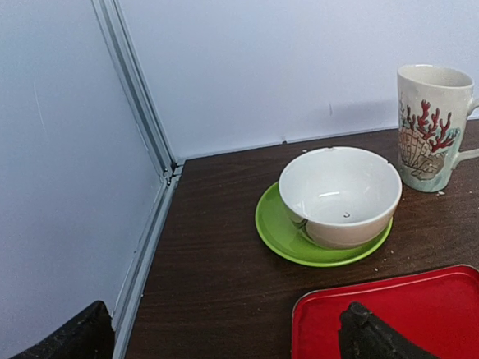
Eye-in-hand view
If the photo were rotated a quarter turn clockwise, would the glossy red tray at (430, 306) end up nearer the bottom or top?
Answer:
bottom
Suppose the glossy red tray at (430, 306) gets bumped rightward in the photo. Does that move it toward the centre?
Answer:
no
